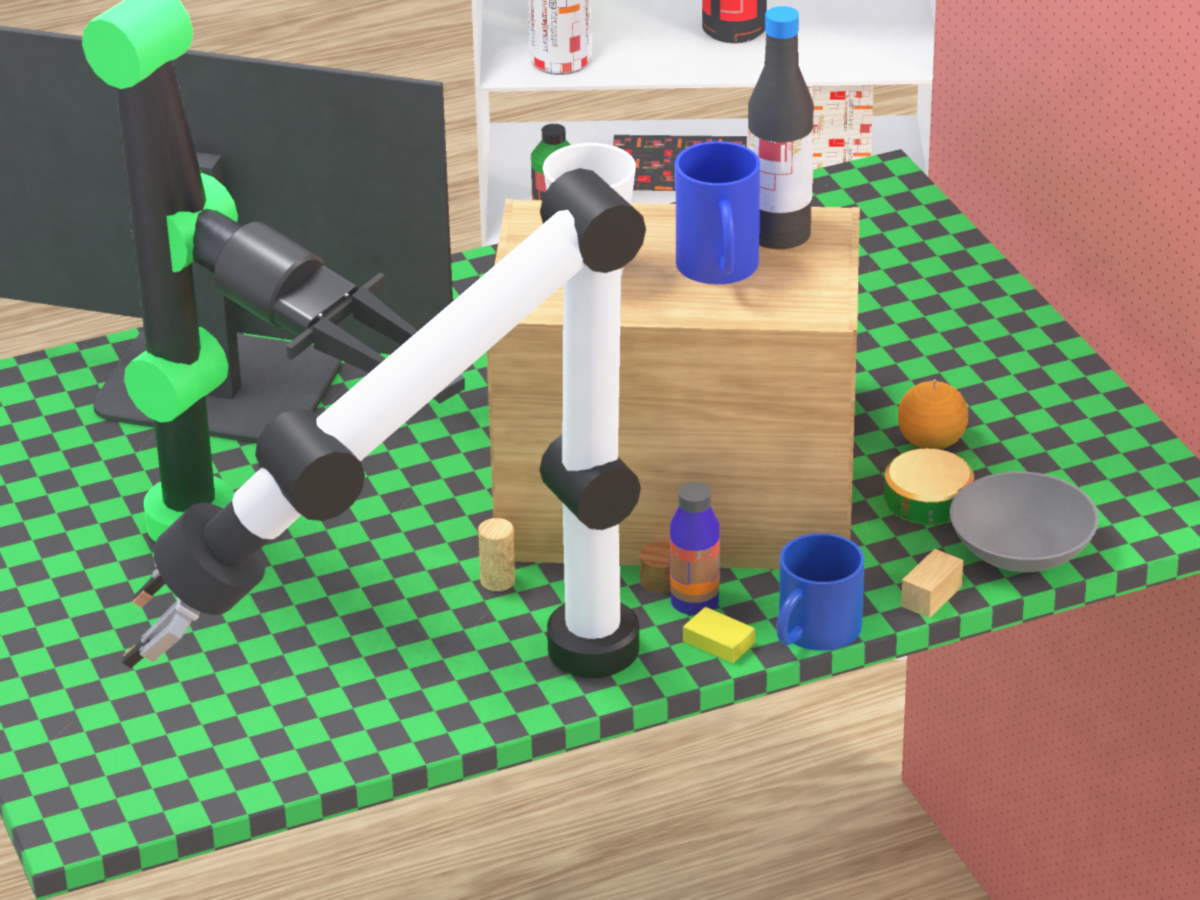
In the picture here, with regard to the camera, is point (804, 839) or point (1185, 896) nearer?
point (1185, 896)

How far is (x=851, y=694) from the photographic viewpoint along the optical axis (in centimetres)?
471.6

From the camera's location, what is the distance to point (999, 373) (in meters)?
3.639

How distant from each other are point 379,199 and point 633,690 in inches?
21.99

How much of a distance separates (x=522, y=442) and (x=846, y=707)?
4.842ft

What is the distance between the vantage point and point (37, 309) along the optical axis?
5.499 m

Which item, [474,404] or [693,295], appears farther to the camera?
[474,404]

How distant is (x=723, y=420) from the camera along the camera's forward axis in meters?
3.285

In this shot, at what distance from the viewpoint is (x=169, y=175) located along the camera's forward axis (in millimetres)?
3201

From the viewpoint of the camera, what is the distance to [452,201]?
5737mm

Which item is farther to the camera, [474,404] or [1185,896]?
[1185,896]

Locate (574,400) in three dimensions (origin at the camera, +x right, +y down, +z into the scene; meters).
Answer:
(-0.022, -0.043, 3.098)

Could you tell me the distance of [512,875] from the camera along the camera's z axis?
4441 millimetres

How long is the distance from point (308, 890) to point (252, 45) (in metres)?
2.147

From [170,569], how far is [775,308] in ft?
2.140

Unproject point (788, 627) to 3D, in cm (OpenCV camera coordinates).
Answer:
(17.2, 16.2, 328.3)

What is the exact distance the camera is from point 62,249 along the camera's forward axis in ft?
11.775
